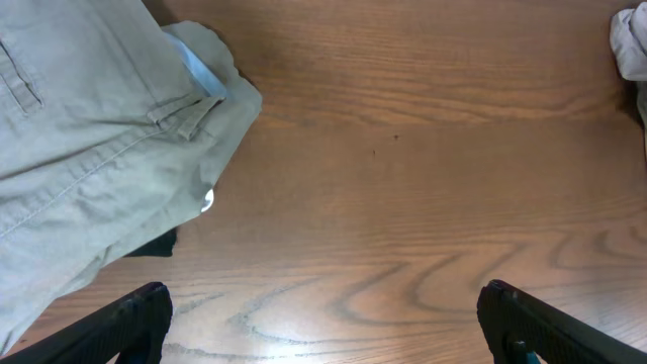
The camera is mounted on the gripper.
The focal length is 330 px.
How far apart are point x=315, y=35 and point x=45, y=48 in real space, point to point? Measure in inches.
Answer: 10.9 inches
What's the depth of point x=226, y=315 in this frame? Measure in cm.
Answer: 35.8 centimeters
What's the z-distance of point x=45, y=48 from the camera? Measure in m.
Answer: 0.245 meters
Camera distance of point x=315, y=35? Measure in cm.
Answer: 41.9 centimeters
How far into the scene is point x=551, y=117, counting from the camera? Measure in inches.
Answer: 19.9 inches
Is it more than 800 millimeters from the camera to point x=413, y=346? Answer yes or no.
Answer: no
